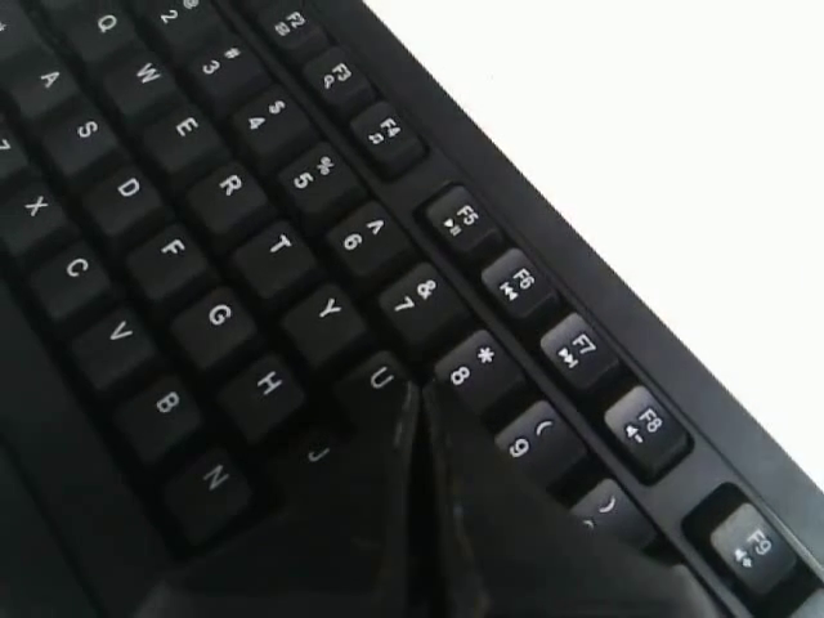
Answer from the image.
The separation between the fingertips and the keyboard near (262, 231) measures 6.0 centimetres.
